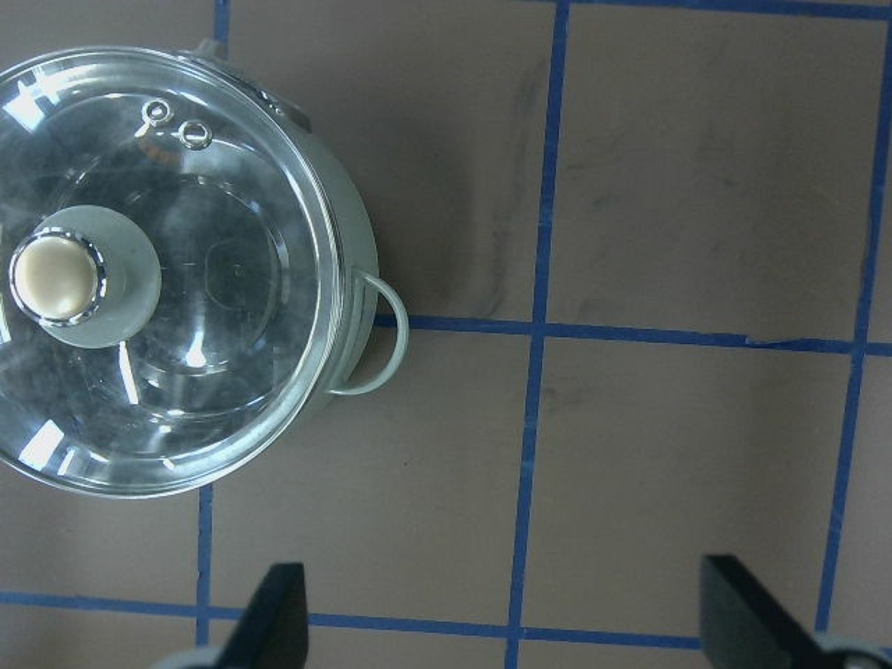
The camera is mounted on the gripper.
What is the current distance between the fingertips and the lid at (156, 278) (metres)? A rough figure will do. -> 0.23
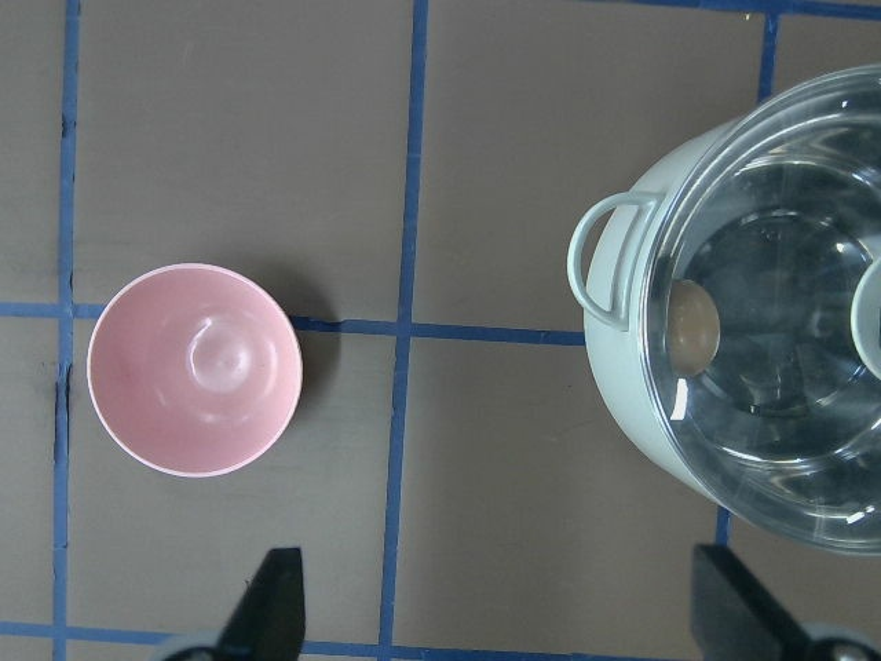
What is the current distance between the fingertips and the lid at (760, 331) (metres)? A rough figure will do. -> 0.33
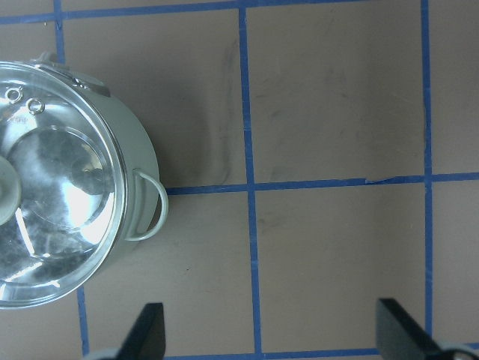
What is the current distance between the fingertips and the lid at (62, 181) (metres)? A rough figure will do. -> 0.29
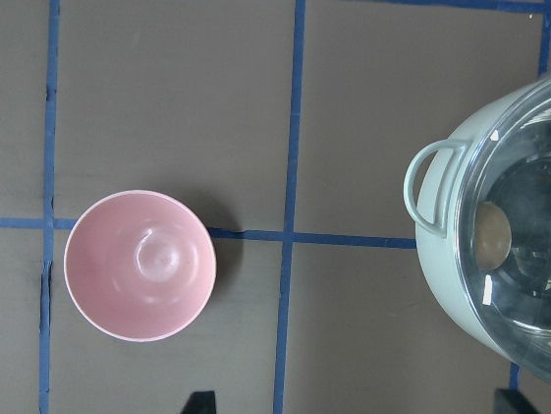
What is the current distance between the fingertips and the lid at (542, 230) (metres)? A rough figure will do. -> 0.33
